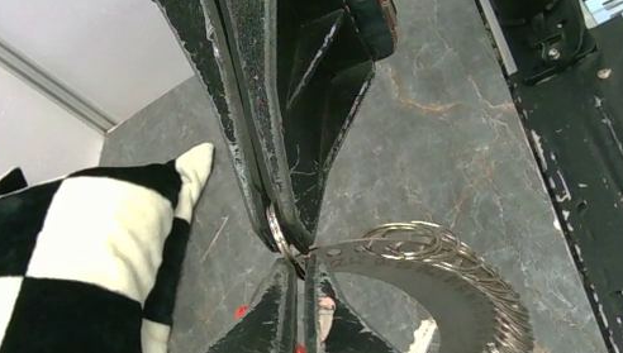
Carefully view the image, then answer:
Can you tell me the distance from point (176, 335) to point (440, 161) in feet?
1.208

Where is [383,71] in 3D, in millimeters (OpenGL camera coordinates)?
(87, 128, -676)

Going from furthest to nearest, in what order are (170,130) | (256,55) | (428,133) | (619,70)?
1. (170,130)
2. (428,133)
3. (619,70)
4. (256,55)

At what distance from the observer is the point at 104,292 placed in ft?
1.952

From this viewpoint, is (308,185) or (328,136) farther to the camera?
(328,136)

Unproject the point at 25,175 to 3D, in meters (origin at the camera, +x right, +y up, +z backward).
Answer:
(-0.478, 0.002, -0.910)

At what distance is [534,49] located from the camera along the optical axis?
0.540 metres

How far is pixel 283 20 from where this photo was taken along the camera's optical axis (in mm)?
168

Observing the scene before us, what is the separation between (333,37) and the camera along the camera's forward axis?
17.8cm

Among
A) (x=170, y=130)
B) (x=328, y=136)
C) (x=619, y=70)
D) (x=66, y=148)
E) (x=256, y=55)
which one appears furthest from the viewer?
(x=66, y=148)

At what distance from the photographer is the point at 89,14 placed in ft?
3.008

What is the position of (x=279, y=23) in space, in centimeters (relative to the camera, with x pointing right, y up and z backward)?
(-1.0, 4.5, -16.5)

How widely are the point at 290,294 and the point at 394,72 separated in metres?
0.577

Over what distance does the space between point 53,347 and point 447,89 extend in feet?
1.602

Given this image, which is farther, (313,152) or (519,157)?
(519,157)

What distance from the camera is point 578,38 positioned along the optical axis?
0.513 metres

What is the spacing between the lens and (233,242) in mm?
674

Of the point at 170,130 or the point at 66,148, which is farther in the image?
the point at 66,148

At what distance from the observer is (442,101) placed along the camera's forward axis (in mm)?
591

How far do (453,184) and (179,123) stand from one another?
528 millimetres

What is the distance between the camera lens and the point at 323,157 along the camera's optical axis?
0.554 feet

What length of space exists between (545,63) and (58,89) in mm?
849

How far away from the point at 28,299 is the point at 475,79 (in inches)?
20.58
